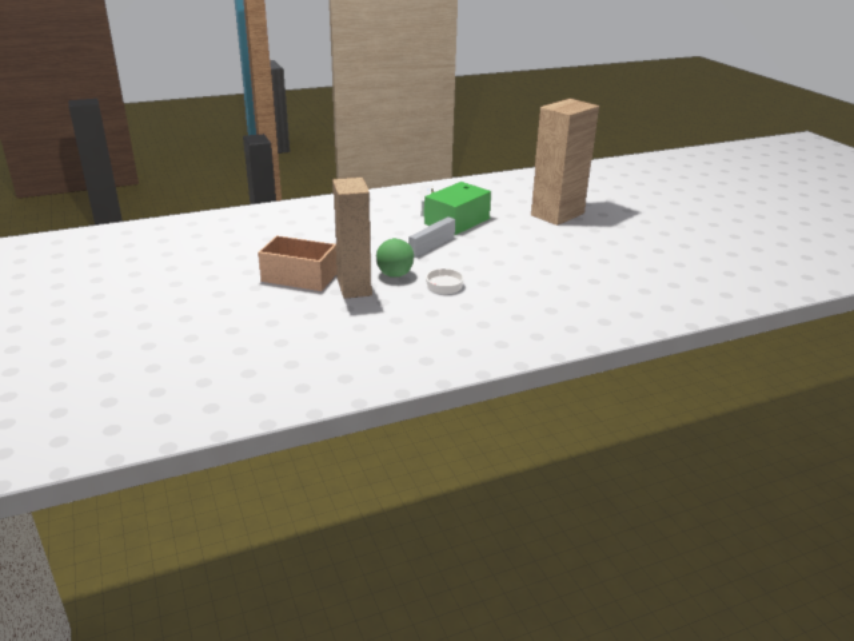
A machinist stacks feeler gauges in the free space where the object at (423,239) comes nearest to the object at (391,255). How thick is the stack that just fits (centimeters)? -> 4 cm
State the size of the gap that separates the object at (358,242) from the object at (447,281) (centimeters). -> 8 cm
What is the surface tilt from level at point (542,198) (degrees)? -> 90°
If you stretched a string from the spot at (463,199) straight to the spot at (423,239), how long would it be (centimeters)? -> 12 cm
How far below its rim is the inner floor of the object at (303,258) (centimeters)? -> 4 cm
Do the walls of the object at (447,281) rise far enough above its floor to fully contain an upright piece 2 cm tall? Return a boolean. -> False
